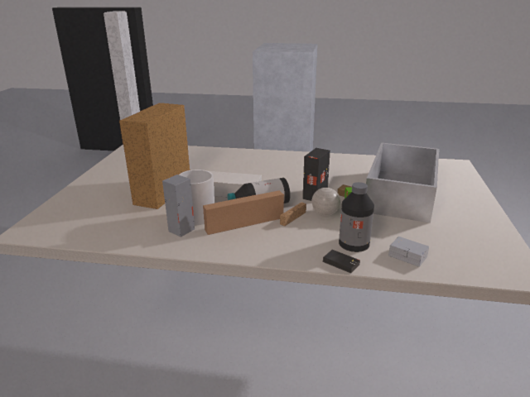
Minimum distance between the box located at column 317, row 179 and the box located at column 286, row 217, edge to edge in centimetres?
About 6.0 centimetres

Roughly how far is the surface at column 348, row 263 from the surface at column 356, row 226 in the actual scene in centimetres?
About 8.0 centimetres

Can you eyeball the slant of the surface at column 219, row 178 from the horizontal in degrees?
About 1°

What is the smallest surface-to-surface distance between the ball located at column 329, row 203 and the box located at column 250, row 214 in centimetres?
About 6.9 centimetres

